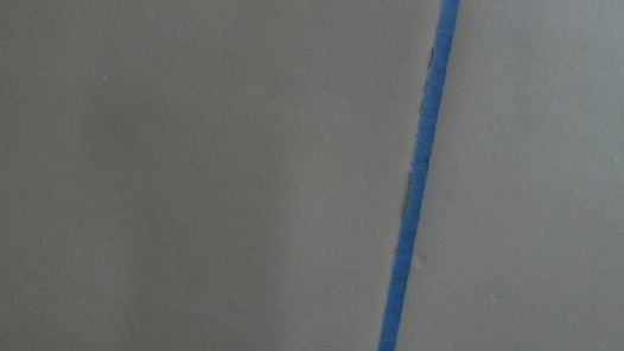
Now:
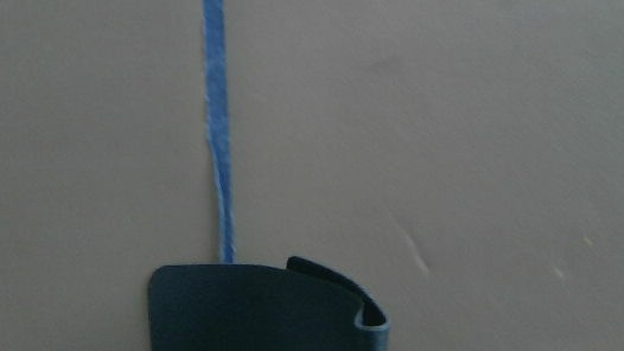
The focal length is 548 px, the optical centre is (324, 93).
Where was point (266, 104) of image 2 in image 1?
out of view
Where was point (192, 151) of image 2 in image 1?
out of view
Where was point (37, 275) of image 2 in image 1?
out of view
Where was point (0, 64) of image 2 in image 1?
out of view
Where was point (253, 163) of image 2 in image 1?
out of view
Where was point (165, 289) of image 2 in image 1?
out of view
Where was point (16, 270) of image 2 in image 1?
out of view
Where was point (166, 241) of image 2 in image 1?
out of view
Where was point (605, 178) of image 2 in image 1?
out of view
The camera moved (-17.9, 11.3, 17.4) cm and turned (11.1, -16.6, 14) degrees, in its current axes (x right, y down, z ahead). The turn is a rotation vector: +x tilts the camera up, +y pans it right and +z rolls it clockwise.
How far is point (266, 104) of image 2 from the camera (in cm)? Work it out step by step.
In image 1: out of view, so can't triangulate
Depth: about 21.9 cm
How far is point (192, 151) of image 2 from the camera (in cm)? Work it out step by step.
In image 1: out of view, so can't triangulate
Depth: about 22.8 cm
